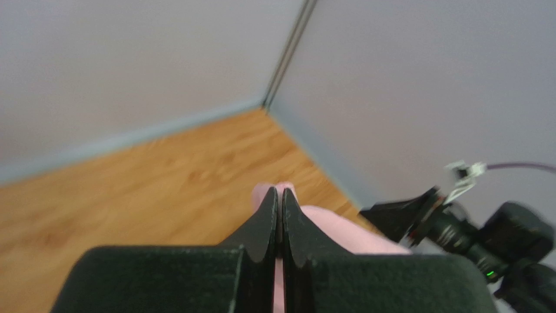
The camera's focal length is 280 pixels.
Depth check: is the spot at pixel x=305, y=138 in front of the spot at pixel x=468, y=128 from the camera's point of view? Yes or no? No.
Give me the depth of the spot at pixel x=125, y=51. 532 millimetres.
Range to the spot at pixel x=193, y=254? 33 millimetres.
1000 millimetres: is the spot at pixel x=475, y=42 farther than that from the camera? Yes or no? No.
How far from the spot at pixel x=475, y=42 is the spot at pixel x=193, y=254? 692 millimetres.
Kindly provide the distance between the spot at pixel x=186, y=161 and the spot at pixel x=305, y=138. 395 millimetres.
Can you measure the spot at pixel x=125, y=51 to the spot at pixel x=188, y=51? 135 millimetres.
